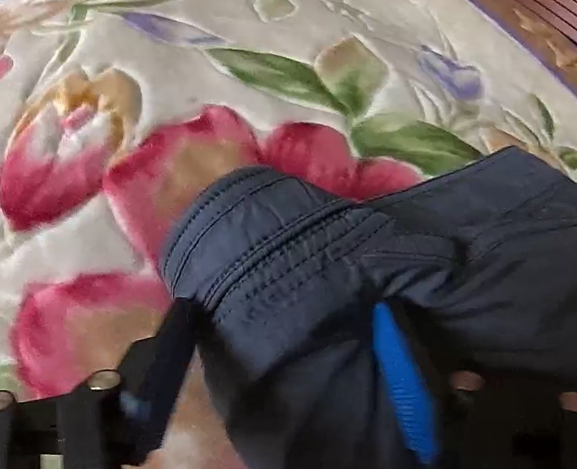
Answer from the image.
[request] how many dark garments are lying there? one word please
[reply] one
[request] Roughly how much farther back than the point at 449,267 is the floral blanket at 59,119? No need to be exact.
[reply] 46 millimeters
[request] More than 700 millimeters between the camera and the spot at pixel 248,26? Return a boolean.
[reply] false
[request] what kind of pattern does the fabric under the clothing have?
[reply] it has a floral pattern with big pinkish-red flowers and green leaves.
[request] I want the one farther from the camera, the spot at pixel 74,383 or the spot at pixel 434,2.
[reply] the spot at pixel 434,2
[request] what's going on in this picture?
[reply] a gripper is reaching toward a dark piece of clothing lying on a flowery bedspread.
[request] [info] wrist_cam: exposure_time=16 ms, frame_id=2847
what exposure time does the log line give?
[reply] the exposure time is 16 ms.
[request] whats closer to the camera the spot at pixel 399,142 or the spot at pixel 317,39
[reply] the spot at pixel 399,142
